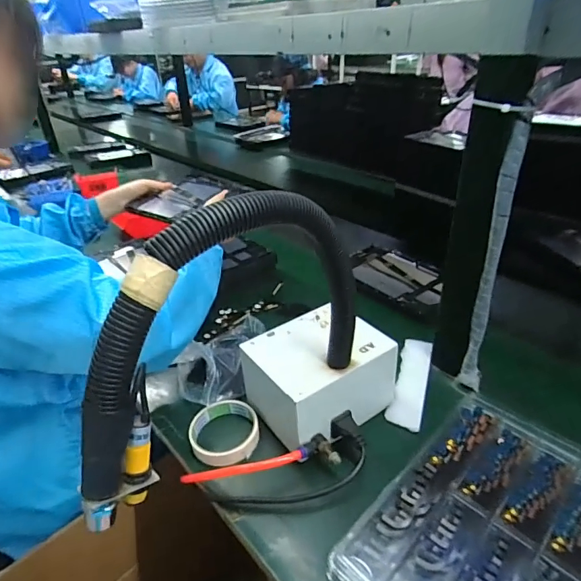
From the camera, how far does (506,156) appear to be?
43.7 cm

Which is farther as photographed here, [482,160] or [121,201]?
[121,201]

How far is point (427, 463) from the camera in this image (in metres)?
0.463

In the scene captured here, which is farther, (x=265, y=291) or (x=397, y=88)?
(x=397, y=88)

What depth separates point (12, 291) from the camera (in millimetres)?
461

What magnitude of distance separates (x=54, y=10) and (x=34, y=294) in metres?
1.388

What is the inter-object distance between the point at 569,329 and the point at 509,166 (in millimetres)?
591

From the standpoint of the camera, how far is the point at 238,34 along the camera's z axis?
0.743 m

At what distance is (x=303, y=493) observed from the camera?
0.501 m

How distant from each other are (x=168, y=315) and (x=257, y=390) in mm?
147

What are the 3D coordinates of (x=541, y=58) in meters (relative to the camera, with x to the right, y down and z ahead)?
(0.239, -0.221, 0.406)

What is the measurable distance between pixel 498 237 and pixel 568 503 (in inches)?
11.02

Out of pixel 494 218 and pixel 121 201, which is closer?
pixel 494 218

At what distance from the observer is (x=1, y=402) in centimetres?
55.0

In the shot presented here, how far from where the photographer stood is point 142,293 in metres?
0.269

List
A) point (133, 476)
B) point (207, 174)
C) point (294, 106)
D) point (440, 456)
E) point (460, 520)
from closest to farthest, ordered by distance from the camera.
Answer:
point (133, 476) → point (460, 520) → point (440, 456) → point (207, 174) → point (294, 106)

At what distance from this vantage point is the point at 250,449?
20.43 inches

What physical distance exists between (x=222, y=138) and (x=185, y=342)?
2427mm

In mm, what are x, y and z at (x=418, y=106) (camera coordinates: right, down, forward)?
(394, -564, 1308)

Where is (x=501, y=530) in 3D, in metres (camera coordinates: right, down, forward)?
(0.199, 0.226, 0.402)

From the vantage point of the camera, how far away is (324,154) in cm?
167.0

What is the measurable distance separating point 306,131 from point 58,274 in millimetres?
1418

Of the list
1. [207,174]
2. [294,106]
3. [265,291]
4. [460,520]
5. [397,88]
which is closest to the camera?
[460,520]
